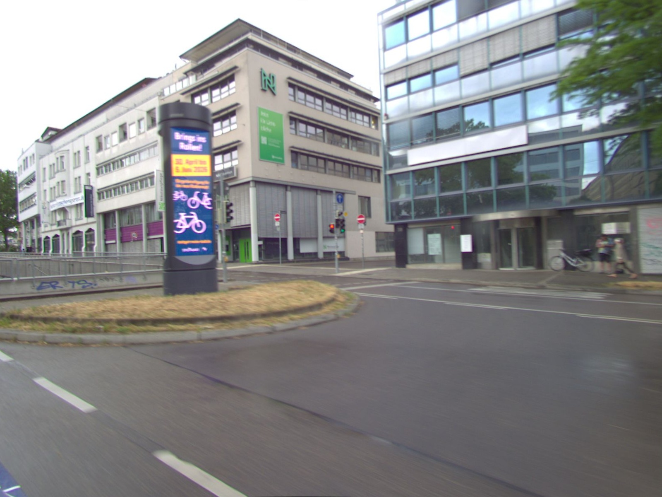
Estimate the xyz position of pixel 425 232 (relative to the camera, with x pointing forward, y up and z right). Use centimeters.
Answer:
(2526, 91, 566)

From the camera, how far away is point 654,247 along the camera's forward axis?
740 inches

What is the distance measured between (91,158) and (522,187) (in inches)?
2008

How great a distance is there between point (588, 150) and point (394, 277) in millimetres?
11827

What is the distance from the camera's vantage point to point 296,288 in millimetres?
11858

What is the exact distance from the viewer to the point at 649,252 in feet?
62.0

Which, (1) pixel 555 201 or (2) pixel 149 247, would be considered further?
(2) pixel 149 247

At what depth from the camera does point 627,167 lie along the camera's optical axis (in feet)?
76.7

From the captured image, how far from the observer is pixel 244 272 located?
27171 millimetres

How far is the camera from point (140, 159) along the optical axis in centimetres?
4437

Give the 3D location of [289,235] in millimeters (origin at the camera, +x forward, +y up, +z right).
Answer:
(36510, 1085, -3771)

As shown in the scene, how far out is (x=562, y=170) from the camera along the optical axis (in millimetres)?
25077

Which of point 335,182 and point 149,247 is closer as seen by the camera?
point 335,182

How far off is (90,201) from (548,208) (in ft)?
167

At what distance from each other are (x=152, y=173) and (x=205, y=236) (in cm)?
3590

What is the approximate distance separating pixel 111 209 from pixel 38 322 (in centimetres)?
4636

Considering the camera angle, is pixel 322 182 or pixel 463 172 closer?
pixel 463 172

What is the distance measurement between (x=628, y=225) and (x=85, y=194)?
5447cm

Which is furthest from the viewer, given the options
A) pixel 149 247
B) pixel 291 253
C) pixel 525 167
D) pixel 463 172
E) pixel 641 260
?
pixel 149 247

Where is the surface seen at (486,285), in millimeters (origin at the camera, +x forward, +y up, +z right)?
(17483, -1469, 6382)

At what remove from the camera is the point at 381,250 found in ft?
158

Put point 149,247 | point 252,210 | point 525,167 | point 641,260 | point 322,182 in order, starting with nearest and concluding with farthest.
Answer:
1. point 641,260
2. point 525,167
3. point 252,210
4. point 322,182
5. point 149,247

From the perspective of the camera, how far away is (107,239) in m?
50.8
